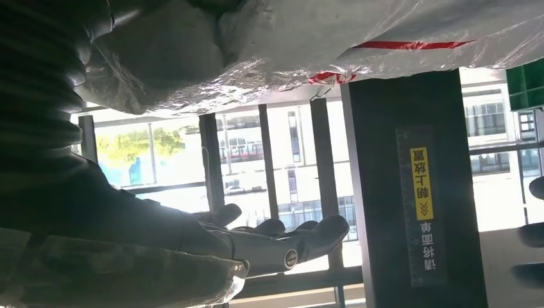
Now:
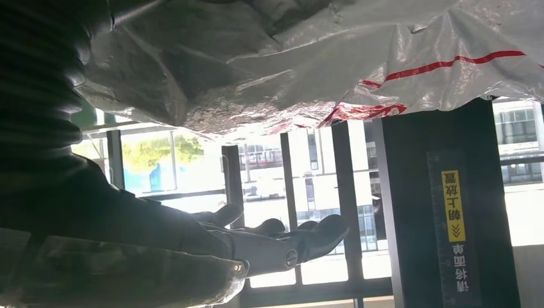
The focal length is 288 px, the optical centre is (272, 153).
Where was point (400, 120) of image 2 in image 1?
[369, 97]
